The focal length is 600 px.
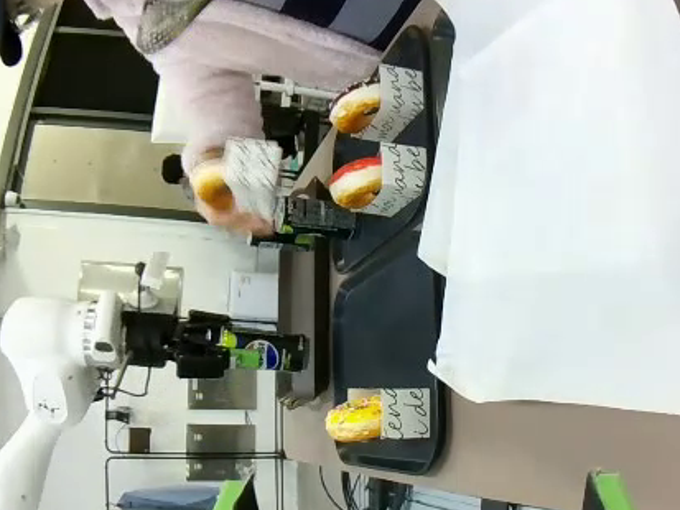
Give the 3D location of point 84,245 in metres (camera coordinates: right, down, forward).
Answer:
(-1.791, -0.094, 3.949)

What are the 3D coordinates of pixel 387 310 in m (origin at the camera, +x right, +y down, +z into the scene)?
(0.057, 0.066, 0.713)

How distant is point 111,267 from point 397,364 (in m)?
3.695

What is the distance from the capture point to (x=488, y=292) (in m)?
0.462

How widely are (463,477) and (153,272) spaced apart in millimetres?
443

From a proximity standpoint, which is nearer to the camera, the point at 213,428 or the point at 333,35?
the point at 333,35

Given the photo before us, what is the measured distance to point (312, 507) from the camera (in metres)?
3.500

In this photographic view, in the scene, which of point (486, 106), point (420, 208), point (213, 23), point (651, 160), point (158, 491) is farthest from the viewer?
point (158, 491)

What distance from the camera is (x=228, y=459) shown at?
12.854 feet

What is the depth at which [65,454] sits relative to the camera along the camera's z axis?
11.844 ft

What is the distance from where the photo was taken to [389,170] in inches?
26.00

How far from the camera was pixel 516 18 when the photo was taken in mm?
483

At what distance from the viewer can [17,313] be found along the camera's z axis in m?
0.702

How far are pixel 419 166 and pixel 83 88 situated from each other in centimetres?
414.7

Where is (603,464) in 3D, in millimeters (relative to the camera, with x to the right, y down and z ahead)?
(170, 135, 344)

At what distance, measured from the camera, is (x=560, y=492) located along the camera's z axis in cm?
38.2

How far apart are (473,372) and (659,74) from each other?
0.259 meters

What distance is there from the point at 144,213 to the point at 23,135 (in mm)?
1112

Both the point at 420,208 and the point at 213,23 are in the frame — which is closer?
the point at 420,208

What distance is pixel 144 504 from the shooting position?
3.670m

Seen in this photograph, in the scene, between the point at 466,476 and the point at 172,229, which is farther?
the point at 172,229

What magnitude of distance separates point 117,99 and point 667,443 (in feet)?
14.629

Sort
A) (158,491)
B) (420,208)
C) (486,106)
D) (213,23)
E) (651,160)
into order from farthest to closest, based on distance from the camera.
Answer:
1. (158,491)
2. (213,23)
3. (420,208)
4. (486,106)
5. (651,160)
